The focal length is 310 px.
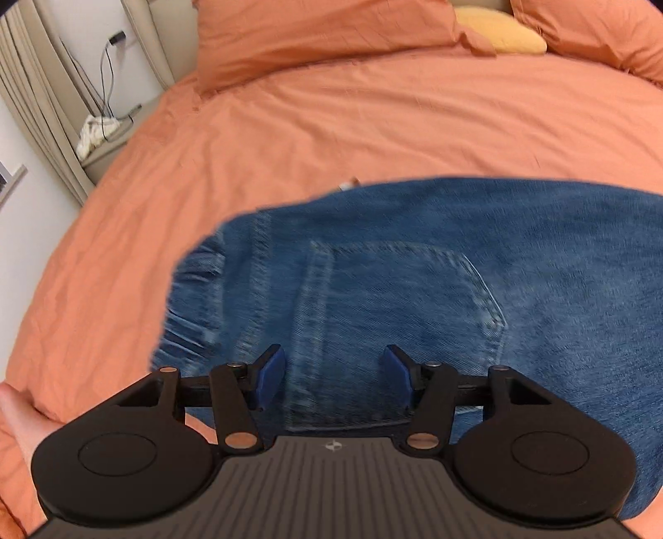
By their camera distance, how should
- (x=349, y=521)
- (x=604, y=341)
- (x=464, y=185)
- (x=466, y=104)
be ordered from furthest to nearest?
(x=466, y=104), (x=464, y=185), (x=604, y=341), (x=349, y=521)

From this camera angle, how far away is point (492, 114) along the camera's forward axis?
1.077 ft

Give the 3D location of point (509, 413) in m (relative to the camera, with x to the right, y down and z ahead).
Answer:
(0.041, 0.034, 0.065)

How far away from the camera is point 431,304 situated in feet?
0.66

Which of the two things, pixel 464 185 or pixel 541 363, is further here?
pixel 464 185

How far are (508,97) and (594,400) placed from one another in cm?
40.1

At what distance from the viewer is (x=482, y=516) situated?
0.125 ft

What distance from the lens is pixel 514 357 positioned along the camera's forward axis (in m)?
0.17

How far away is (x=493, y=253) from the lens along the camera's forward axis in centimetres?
21.3

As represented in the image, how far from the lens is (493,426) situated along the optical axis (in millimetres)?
61

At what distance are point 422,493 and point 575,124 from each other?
17.67 inches

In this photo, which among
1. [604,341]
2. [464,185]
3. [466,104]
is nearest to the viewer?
[604,341]

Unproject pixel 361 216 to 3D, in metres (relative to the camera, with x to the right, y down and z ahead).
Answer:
(0.013, -0.049, 0.247)

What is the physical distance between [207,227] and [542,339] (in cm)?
34.7

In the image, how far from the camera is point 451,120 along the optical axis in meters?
0.34

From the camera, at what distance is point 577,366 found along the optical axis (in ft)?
0.51

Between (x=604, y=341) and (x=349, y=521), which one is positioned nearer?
(x=349, y=521)

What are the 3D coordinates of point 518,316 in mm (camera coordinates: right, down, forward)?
(116, 26, 184)

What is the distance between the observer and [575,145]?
26.7cm

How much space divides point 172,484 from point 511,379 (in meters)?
0.10

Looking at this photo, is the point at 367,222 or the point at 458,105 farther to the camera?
the point at 458,105

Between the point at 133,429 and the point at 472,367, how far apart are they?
17.6 centimetres

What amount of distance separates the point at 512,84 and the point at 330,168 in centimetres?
33.5
